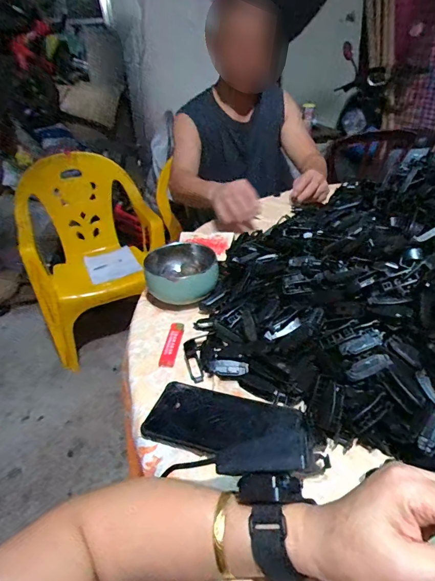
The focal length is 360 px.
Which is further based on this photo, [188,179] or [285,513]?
[188,179]

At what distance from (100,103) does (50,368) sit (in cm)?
173.1

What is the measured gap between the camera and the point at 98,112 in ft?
7.657

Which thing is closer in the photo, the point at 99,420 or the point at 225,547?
the point at 225,547

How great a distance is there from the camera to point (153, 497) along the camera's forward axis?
1.011 ft

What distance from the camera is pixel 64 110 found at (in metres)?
1.996

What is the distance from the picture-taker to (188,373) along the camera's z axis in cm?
46.8

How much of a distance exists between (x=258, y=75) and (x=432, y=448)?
1101 millimetres

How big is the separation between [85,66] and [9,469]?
232.0cm

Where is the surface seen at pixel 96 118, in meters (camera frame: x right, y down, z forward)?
(-0.771, -1.098, 2.282)

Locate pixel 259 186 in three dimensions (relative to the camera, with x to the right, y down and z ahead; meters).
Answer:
(0.145, -0.363, 1.245)

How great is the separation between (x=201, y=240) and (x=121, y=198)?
1425 mm

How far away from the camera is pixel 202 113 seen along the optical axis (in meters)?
1.076

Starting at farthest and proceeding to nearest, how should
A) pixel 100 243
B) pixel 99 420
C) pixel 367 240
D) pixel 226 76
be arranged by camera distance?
pixel 100 243 > pixel 99 420 > pixel 226 76 > pixel 367 240

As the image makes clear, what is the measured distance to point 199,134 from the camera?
1088mm

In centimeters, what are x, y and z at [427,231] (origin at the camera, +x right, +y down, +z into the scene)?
(25.1, -7.0, 42.7)

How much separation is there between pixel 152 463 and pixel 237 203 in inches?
20.57

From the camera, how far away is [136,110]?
257.7cm

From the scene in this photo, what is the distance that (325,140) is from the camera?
2.085 metres

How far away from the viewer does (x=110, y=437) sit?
1.292 metres

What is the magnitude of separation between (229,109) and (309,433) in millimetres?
1019

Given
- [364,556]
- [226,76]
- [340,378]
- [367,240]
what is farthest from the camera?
[226,76]

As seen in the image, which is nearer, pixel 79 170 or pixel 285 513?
pixel 285 513
